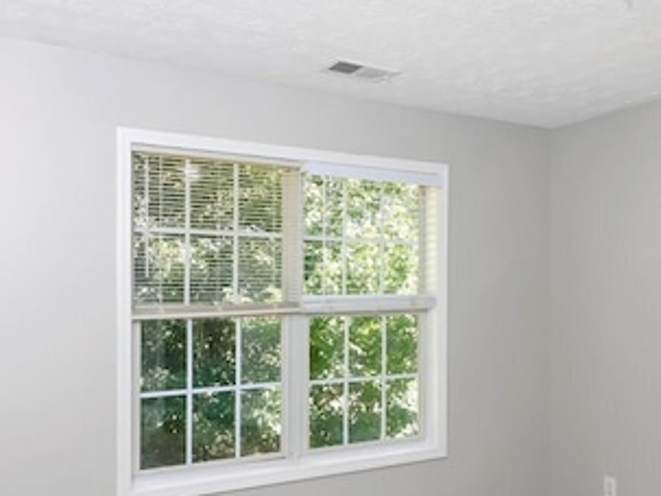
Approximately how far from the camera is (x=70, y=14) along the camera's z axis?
2.64m

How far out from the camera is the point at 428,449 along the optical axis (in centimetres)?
373

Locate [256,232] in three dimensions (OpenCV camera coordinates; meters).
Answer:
(-0.34, -0.06, 3.42)

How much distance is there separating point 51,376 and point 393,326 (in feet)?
5.75

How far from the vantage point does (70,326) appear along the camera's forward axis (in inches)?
116

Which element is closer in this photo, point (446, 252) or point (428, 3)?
point (428, 3)

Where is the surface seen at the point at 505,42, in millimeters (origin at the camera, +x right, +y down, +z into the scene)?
(690, -795, 2774)

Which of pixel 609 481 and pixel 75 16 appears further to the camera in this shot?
pixel 609 481

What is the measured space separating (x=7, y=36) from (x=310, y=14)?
47.5 inches

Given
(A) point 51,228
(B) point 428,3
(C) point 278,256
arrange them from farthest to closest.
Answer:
(C) point 278,256 → (A) point 51,228 → (B) point 428,3

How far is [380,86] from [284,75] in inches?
18.2

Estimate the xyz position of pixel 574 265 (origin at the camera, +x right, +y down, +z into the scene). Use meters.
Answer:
(1.43, 0.10, 3.99)

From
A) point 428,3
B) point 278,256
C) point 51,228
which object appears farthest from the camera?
point 278,256

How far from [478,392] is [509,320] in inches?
18.3

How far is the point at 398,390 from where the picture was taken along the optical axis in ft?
12.6

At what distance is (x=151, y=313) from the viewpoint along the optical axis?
10.2ft

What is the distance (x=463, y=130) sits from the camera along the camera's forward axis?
3.92 m

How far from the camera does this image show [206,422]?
131 inches

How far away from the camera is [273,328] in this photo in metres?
3.51

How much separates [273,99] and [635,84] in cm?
170

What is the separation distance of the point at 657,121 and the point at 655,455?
5.63 ft

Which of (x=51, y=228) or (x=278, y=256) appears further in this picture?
(x=278, y=256)

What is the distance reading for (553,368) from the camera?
410 centimetres
